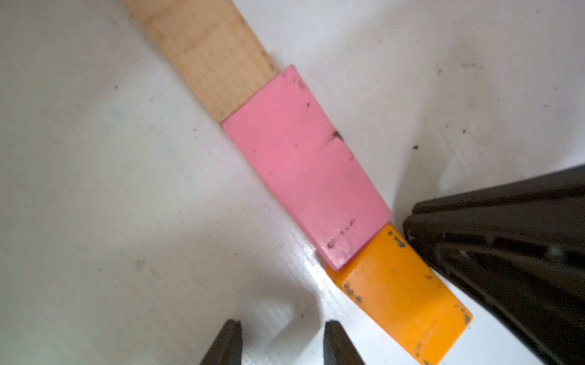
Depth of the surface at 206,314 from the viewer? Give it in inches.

The distance from the camera to the surface at 206,314 is 3.4 inches.

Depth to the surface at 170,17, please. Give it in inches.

From the viewpoint of this photo, the surface at 170,17 is 2.7 inches away.

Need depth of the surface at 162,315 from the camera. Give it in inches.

The camera sees the surface at 162,315 at a depth of 3.2 inches.

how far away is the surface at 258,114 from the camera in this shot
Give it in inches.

From where the picture was taken, the surface at 258,114 is about 3.0 inches away.

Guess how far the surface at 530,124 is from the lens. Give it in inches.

The surface at 530,124 is at a depth of 4.3 inches.

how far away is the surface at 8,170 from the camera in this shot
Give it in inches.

The distance from the camera to the surface at 8,170 is 2.7 inches.

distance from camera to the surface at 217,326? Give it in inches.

The estimated depth of the surface at 217,326 from the camera is 3.4 inches.

